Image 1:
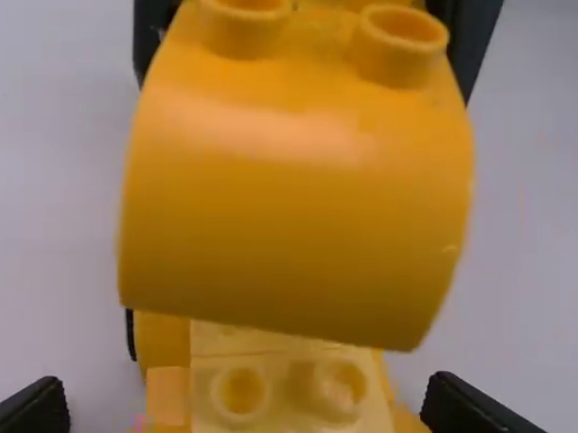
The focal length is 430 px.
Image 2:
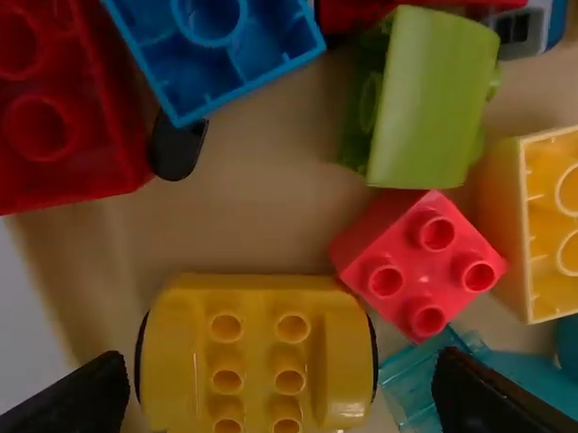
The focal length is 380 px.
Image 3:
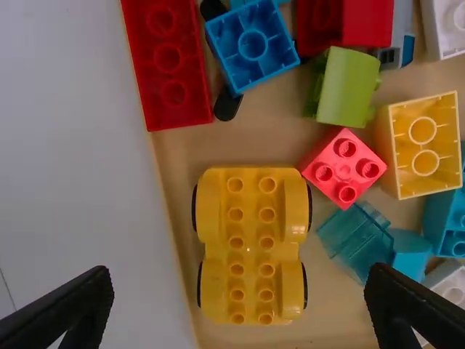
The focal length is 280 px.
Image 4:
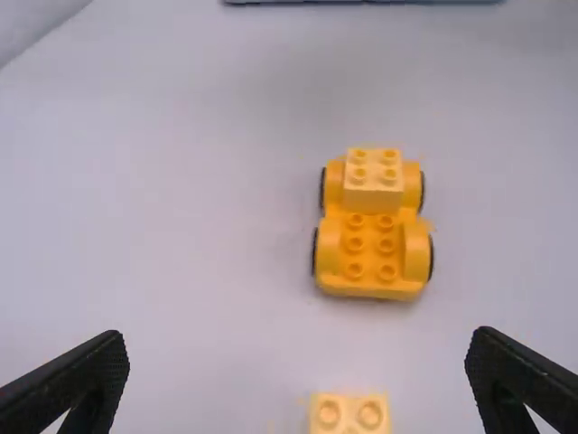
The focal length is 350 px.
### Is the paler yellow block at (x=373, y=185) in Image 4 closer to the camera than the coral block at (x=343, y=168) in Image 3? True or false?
False.

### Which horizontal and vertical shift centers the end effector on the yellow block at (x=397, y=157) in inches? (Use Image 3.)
Right by 3.3 in, then up by 0.7 in.

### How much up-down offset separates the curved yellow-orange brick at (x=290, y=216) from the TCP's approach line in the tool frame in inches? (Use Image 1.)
Up by 2.3 in.

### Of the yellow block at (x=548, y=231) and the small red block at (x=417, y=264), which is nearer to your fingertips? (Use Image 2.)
The small red block.

